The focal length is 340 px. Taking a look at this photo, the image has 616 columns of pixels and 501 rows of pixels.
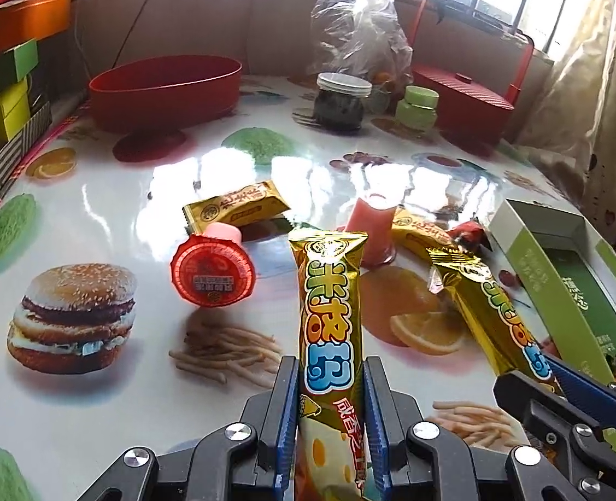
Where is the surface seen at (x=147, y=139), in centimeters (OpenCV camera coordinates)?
(-17.9, -12.7, 33.2)

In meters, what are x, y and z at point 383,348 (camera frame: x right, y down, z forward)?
(0.044, 0.056, 0.185)

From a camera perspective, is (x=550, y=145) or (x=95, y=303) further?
(x=550, y=145)

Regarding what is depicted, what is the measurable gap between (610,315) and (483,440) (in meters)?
0.227

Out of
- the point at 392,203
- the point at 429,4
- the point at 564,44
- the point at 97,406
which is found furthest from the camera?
the point at 564,44

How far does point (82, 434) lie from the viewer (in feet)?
0.394

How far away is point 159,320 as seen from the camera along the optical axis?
0.178m

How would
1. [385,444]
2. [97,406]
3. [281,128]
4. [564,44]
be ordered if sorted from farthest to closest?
[564,44], [281,128], [97,406], [385,444]

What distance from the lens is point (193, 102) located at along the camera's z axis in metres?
0.347

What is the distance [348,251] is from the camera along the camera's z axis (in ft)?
0.450

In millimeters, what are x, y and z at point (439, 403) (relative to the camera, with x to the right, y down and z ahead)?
(73, 84, 161)

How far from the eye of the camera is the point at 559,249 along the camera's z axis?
29.3 cm

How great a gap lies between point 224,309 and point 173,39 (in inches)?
22.52

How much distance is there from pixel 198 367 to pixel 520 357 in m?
0.156

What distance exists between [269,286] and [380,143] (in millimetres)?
266

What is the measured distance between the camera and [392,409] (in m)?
0.084

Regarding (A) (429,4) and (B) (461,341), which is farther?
(A) (429,4)

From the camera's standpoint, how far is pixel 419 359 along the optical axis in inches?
7.16

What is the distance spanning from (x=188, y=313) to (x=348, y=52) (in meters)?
0.430

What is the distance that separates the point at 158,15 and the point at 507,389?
2.322 feet

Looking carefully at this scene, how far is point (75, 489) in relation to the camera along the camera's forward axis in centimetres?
9.8

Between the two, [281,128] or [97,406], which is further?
[281,128]

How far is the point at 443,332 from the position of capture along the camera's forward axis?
19.8cm
